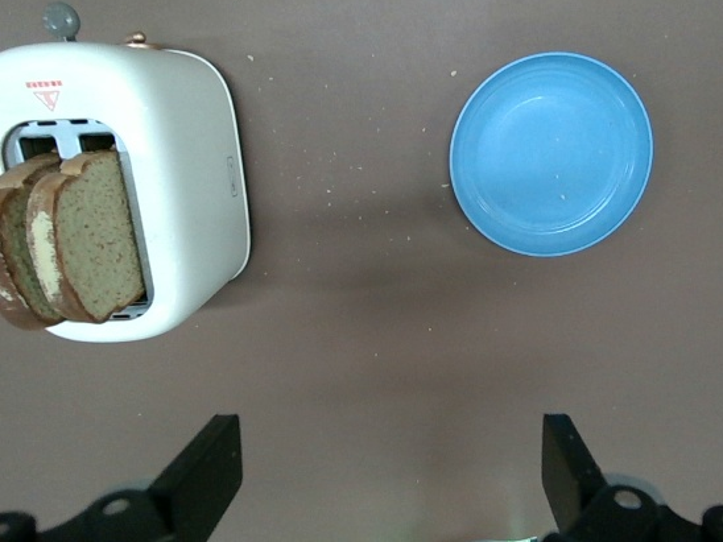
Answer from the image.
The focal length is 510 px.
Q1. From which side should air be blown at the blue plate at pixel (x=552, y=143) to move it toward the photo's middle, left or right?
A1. right

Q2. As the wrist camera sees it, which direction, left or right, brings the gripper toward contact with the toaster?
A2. left

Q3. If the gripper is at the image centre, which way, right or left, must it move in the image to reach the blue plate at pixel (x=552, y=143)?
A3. right

